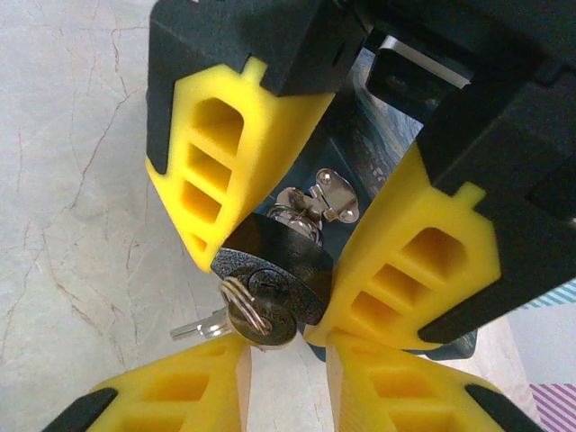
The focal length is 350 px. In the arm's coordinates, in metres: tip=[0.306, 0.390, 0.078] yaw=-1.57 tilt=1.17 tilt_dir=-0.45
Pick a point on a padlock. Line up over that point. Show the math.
Padlock: pixel (280, 268)
Where the gripper would land: (289, 350)
Error right in the image ≈ -0.019 m
Error up in the image ≈ 0.013 m
Image right, in the arm's axes = (cos(yaw), sin(yaw)) = (cos(-1.57), sin(-1.57)) = (0.001, -1.000)
Image up, in the arm's axes = (-sin(yaw), cos(yaw)) = (1.000, 0.001)
Move = error right × image right + error up × image up = -0.019 × (0.001, -1.000) + 0.013 × (1.000, 0.001) = (0.013, 0.019) m
Goal = tip + move = (0.306, 0.390) + (0.013, 0.019) = (0.319, 0.409) m
Length of the move = √(0.013² + 0.019²) = 0.023 m
Lined up already (within 0.02 m)? 0.023 ≥ 0.02, so no
